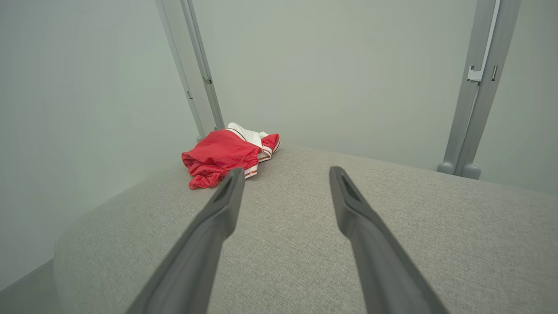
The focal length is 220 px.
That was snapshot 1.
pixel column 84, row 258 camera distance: 32 cm.
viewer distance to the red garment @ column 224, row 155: 40 cm.
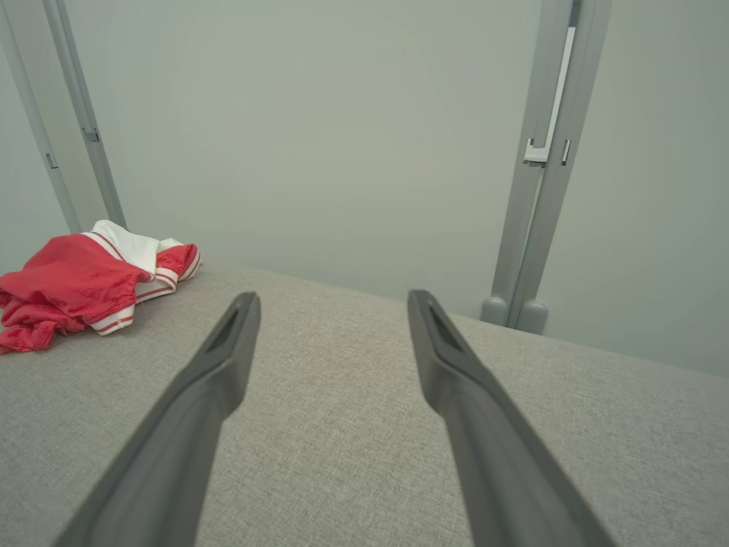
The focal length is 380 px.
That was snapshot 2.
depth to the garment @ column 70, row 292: 31 cm.
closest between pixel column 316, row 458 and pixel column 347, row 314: Pixel column 316, row 458.
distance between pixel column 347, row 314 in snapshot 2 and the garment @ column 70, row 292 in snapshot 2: 26 cm.
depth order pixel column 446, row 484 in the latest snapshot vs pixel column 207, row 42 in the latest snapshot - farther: Pixel column 207, row 42 in the latest snapshot.
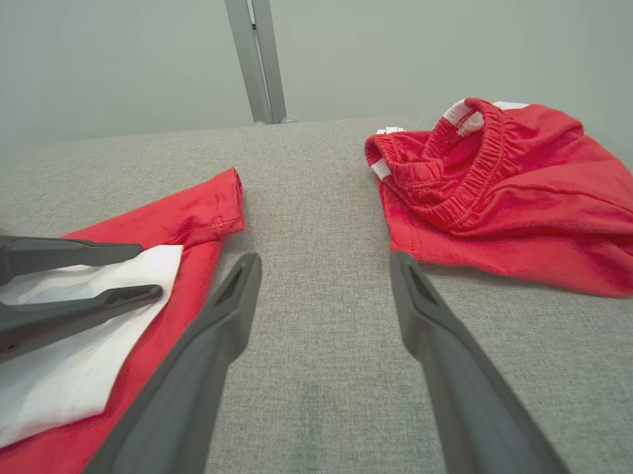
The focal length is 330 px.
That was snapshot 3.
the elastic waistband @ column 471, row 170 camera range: 20 cm.
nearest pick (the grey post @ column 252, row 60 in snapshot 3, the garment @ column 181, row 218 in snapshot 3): The garment.
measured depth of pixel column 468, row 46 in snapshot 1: 46 cm.
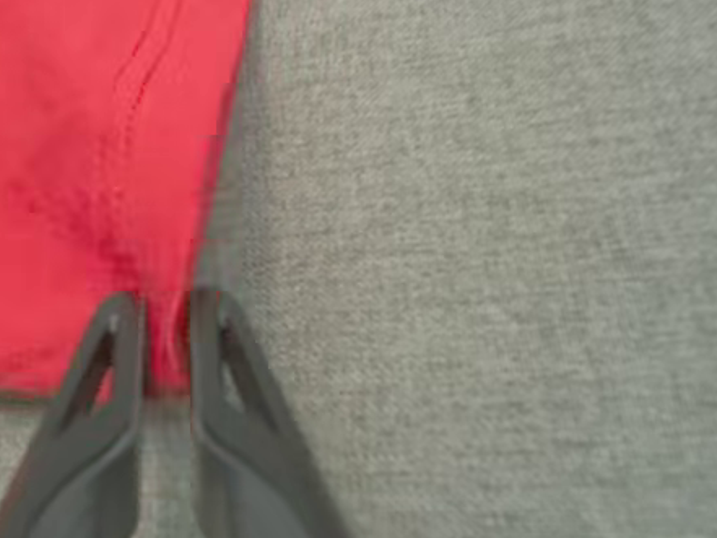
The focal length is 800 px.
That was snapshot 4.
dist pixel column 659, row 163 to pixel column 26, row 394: 9 cm.
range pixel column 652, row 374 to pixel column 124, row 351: 6 cm.
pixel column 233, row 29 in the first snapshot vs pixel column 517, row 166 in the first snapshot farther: Pixel column 233, row 29 in the first snapshot.
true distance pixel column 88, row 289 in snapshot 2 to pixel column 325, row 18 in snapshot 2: 51 cm.
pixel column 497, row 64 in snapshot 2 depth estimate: 52 cm.
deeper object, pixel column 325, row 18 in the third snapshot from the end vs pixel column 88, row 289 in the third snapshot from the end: Pixel column 325, row 18 in the third snapshot from the end.
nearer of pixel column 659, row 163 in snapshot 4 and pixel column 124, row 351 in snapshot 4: Pixel column 124, row 351 in snapshot 4.
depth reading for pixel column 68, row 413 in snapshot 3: 14 cm.
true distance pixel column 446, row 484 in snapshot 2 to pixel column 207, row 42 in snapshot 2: 77 cm.
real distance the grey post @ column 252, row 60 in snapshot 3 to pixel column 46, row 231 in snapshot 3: 48 cm.
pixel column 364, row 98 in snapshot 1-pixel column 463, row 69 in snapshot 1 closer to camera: Pixel column 463, row 69 in snapshot 1.
